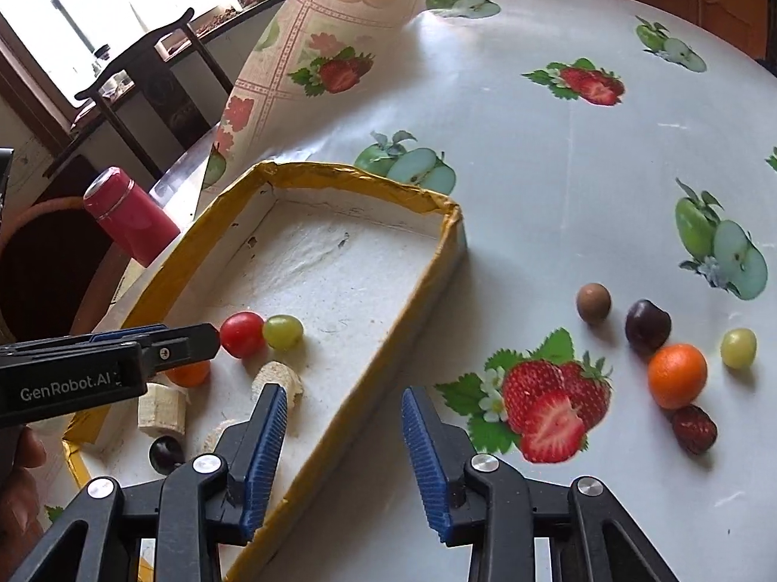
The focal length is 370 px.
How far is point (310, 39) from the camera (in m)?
0.348
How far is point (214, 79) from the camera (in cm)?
102.6
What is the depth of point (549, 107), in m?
0.228
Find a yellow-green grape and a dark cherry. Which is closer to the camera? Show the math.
Yellow-green grape: pixel (282, 332), depth ≈ 23.1 cm
Dark cherry: pixel (166, 453), depth ≈ 20.8 cm
Depths: 20.8 < 23.1
Answer: dark cherry
